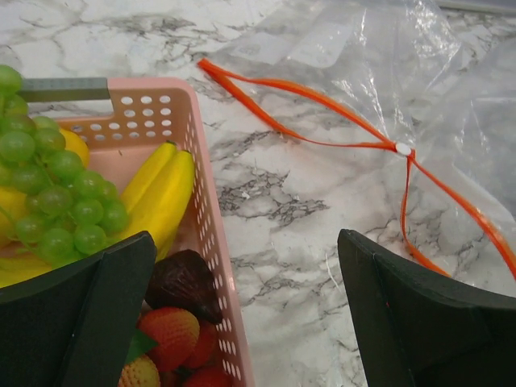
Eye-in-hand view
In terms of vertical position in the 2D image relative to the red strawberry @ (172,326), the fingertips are further up.
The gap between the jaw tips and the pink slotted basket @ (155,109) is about 17.0 cm.
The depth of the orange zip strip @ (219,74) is 36.2 cm.
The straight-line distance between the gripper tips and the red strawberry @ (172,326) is 8.1 cm.
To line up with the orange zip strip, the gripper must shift left.
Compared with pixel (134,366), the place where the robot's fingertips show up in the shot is higher.
